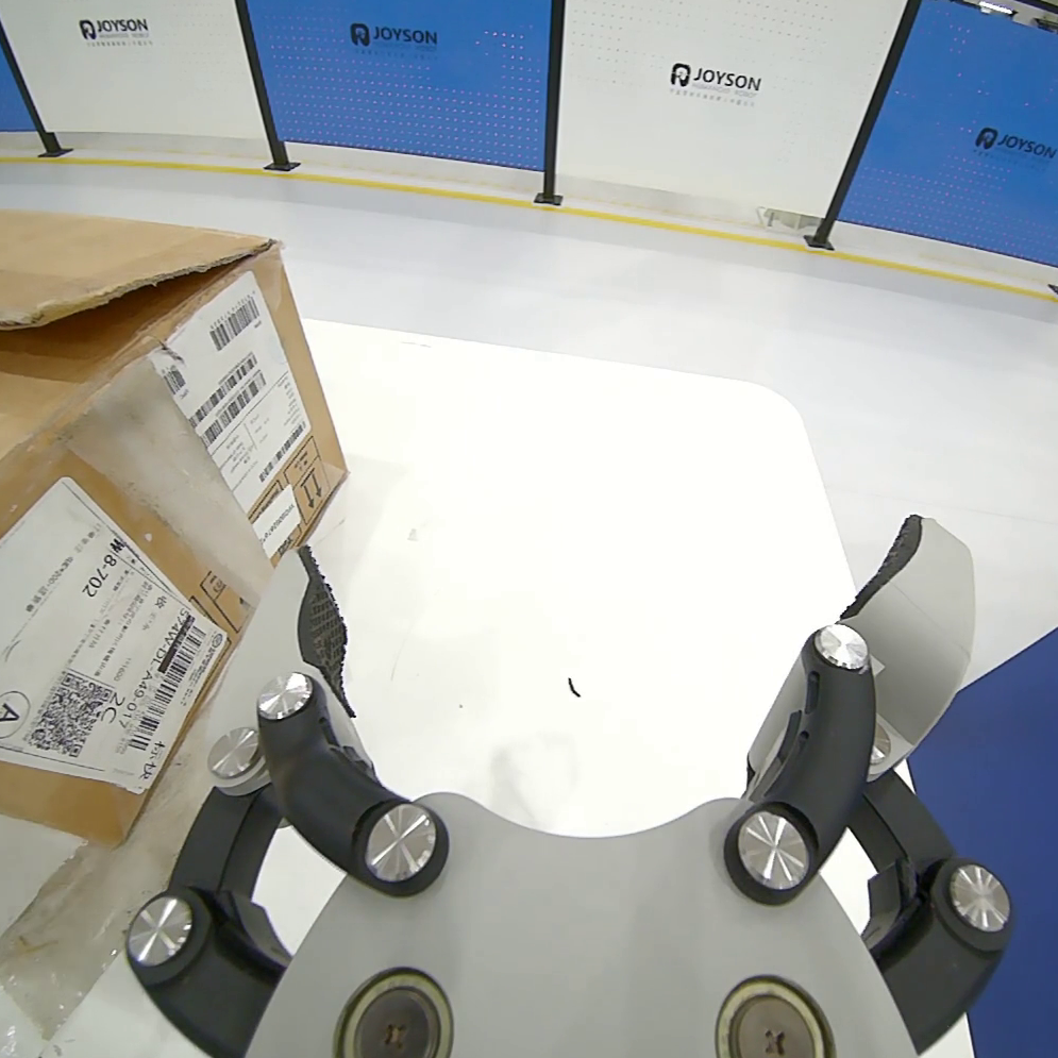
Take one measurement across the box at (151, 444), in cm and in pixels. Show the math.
Actual size ≈ 25.7 cm
Opposite edges: (151, 223), (151, 783)
Size in the image = 783 - 223 = 560 px
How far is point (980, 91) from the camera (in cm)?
208.4
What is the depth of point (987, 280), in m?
2.611
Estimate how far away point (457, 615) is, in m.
0.308
